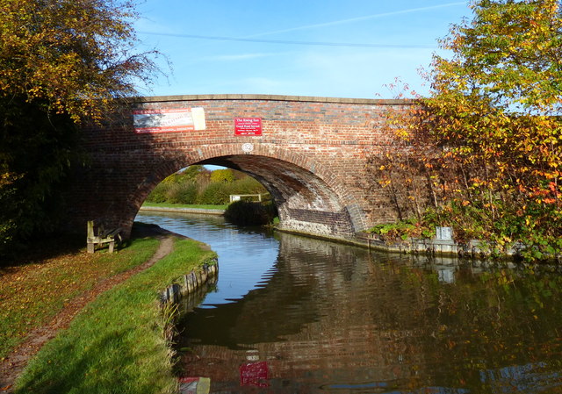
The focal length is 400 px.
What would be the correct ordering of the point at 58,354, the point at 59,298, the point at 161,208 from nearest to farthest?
the point at 58,354 → the point at 59,298 → the point at 161,208

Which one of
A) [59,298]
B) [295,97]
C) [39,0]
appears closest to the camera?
[59,298]

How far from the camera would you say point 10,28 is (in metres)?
7.09

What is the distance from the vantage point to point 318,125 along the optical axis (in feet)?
41.9

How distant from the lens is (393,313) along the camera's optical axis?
647 centimetres

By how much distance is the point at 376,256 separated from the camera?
463 inches

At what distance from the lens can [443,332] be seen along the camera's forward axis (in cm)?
554

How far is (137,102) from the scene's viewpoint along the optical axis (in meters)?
11.6

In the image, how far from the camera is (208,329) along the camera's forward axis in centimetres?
611

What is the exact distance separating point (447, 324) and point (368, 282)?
2944 mm

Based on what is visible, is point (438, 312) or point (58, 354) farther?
point (438, 312)

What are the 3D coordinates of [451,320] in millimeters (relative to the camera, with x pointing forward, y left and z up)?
(5980, -2526, -1831)

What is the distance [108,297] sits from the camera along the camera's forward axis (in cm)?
640

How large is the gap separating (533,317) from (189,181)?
36704 mm

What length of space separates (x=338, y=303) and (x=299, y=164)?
623 cm

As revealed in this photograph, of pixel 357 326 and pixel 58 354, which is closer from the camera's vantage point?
pixel 58 354

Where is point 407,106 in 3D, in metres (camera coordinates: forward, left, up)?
(13.11, -4.11, 2.93)

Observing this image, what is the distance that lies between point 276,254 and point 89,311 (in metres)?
7.99

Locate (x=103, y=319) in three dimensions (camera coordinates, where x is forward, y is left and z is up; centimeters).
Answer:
(525, 231, -160)

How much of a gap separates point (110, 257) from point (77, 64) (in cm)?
441

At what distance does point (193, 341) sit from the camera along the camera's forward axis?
5621mm

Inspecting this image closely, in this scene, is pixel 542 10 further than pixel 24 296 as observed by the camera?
Yes

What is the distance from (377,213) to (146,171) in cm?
742
